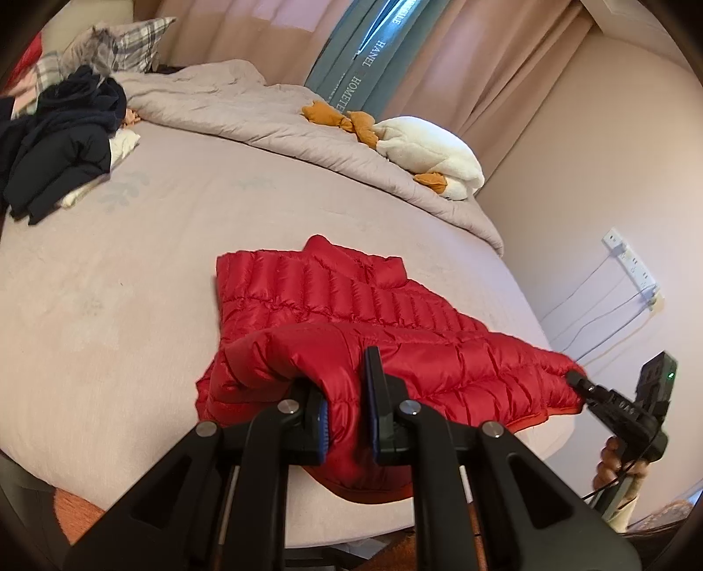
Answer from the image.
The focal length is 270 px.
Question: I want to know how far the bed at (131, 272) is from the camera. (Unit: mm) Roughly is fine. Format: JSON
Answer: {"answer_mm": 272}

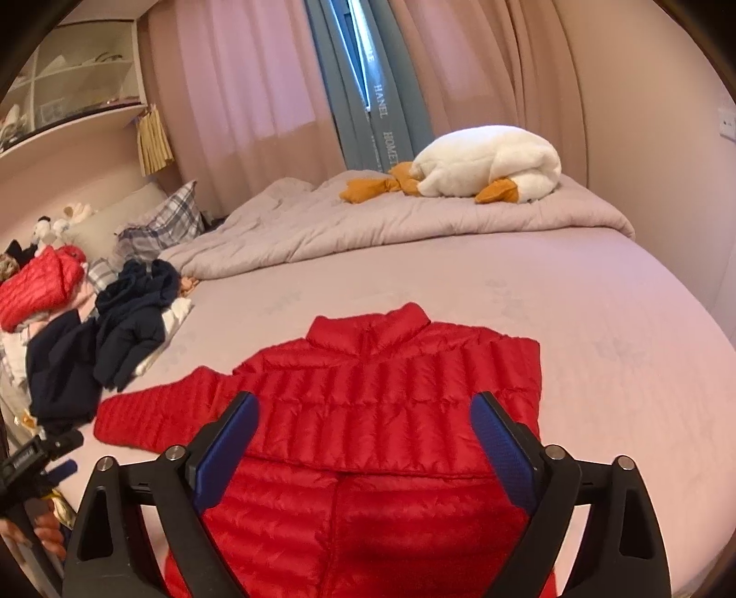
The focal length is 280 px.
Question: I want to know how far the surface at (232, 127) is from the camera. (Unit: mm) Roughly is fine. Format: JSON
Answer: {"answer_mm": 1181}

